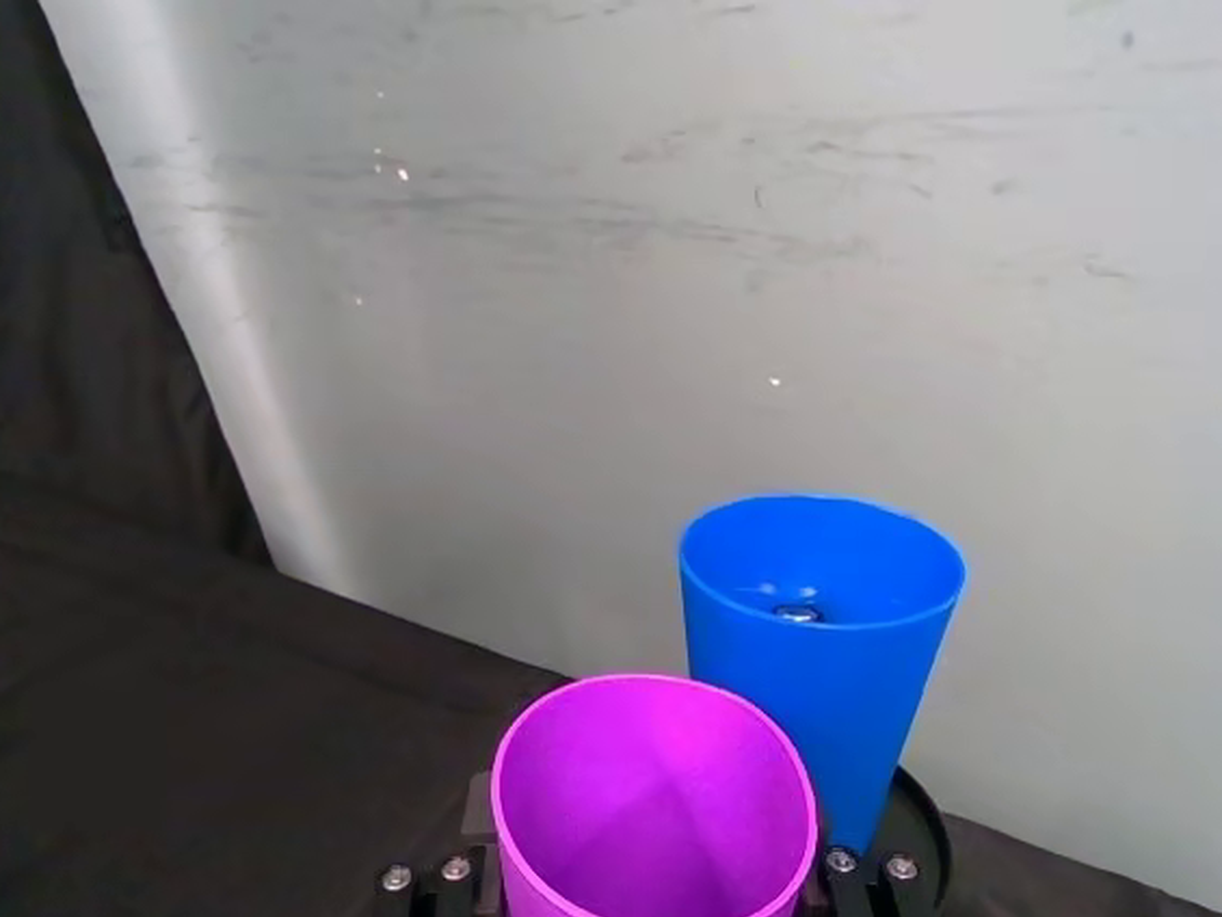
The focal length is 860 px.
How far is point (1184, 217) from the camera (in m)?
0.44
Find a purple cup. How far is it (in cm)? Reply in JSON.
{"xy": [652, 801], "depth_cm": 16.0}
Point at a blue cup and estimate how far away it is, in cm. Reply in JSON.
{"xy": [786, 572], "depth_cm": 22.0}
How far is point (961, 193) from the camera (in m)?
0.49
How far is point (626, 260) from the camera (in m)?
0.63
